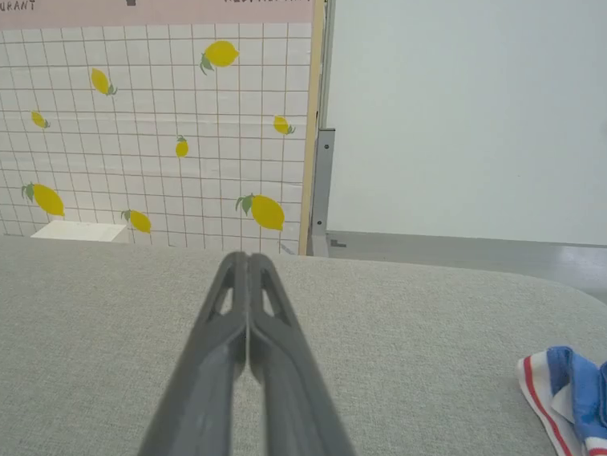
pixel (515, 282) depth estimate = 473 millimeters.
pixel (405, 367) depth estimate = 312 millimeters.
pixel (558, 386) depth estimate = 292 millimeters.
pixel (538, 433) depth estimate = 275 millimeters.
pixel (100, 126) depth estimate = 879 millimeters.
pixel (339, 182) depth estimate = 1123 millimeters.
